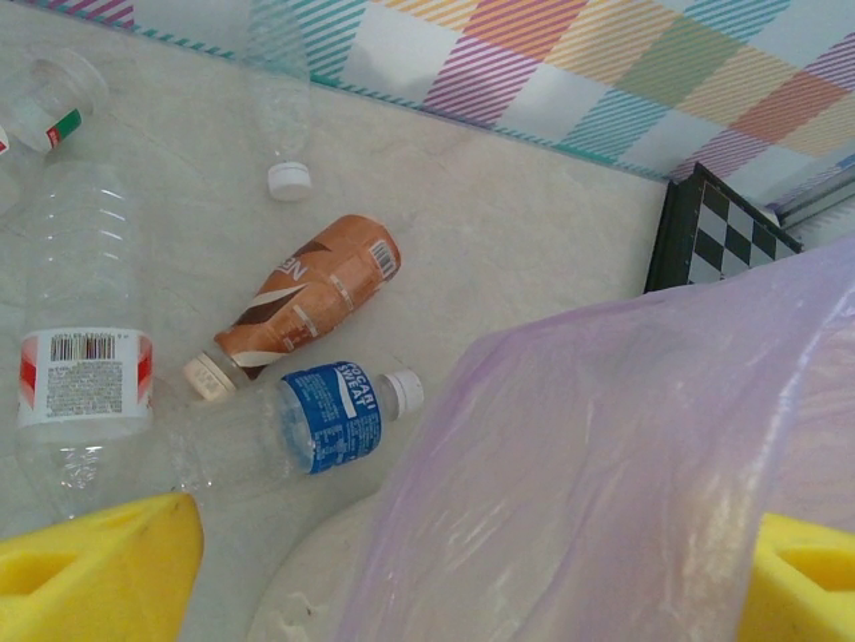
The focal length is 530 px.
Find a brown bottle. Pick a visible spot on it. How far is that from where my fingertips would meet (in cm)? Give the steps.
Where the fingertips would meet: pixel (424, 521), depth: about 9.3 cm
Brown bottle: pixel (310, 292), depth: about 34.0 cm
Forward = object depth - fingertip depth = 34.0 - 9.3 = 24.7 cm
Right of the fingertips: about -7.2 cm
Down from the fingertips: about -5.5 cm
Distance = sqrt(forward^2 + right^2 + down^2) = sqrt(24.7^2 + (-7.2)^2 + (-5.5)^2) = 26.3 cm
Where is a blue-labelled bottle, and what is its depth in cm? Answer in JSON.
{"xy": [314, 423], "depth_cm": 30.3}
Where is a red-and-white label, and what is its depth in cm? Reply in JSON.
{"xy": [83, 347], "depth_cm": 26.9}
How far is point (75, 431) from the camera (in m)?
0.26
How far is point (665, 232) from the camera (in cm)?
59.0
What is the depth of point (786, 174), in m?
0.70
